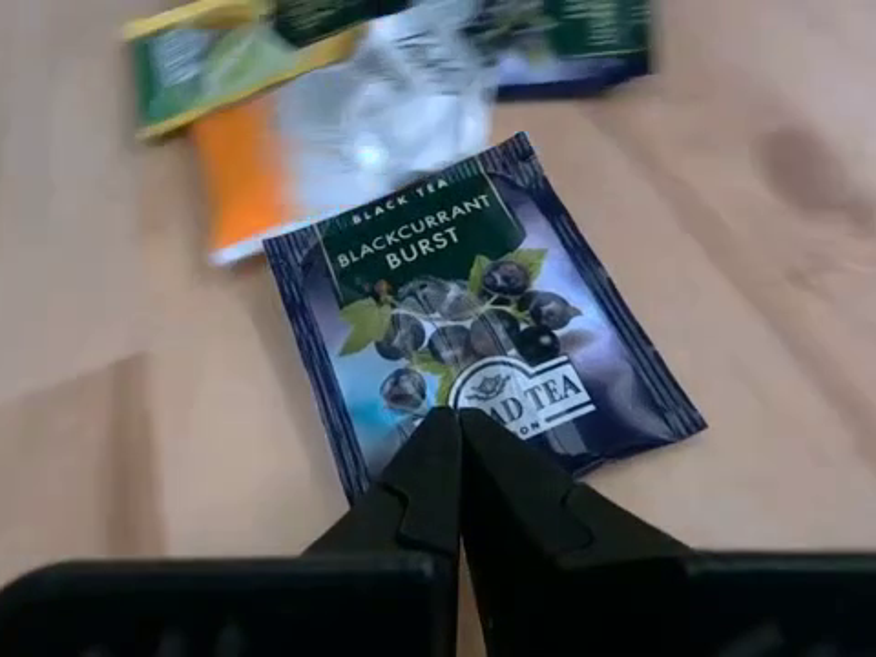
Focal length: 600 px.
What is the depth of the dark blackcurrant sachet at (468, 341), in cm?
11.2
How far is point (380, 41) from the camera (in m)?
0.150
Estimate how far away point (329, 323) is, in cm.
11.4
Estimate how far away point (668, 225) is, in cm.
12.2
